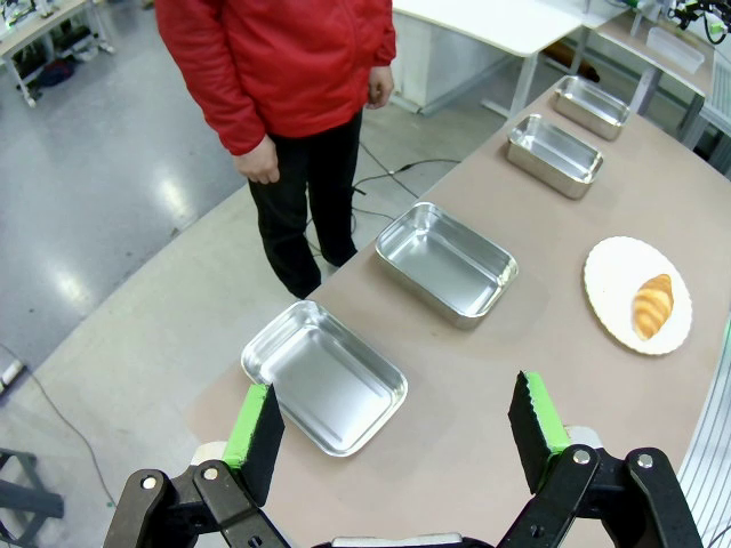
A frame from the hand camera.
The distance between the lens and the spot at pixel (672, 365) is 0.52 metres.
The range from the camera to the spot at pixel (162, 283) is 1.65 metres.
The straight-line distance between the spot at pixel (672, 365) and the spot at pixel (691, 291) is 0.17 metres.
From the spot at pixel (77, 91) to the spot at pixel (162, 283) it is 2.43 metres.
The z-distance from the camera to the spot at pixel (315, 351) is 0.54 metres.
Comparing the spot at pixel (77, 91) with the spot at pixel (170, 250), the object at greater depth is the spot at pixel (77, 91).
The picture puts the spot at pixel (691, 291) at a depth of 0.59 metres.
